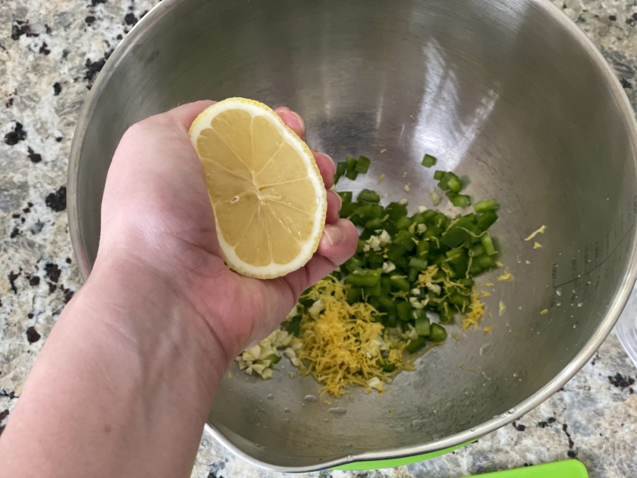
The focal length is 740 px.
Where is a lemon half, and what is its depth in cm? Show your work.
Position in the image: (260, 188)
Endpoints: (228, 99), (289, 271)
Apparent span = √((289 − 228)² + (271 − 99)²) = 182 px
True span ≈ 6.6 cm
Distance from the camera = focal length × true span ÷ apparent span = 740 × 6.6 ÷ 182 = 26.8 cm
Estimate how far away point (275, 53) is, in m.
0.338
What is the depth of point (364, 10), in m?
0.331
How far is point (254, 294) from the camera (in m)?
0.271
